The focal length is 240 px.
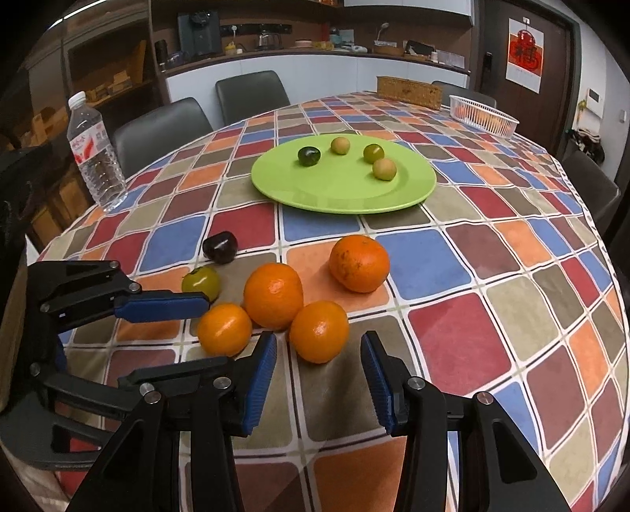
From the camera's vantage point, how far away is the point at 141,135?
59.2cm

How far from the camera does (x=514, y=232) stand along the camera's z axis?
0.210 m

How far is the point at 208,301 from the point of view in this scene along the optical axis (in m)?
0.139

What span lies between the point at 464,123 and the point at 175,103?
101.9 cm

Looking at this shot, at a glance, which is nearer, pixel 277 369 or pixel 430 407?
pixel 430 407

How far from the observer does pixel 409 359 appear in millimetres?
133

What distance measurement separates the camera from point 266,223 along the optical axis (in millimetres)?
223

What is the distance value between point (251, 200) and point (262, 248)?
0.082 m

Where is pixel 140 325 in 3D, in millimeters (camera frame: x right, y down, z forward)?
(-142, 43, 152)

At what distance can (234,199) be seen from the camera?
25.8 centimetres

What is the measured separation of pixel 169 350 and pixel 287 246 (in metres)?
0.126

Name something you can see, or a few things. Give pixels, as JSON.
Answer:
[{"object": "water bottle", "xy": [94, 151]}]

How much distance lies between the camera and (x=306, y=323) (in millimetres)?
125

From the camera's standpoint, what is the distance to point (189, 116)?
68.6cm

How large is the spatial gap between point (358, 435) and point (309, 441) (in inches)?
1.03

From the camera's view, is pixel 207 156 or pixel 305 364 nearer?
pixel 305 364

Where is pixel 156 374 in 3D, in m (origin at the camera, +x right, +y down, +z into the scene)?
(-0.071, 0.045, 0.082)

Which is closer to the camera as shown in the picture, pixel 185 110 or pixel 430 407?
pixel 430 407
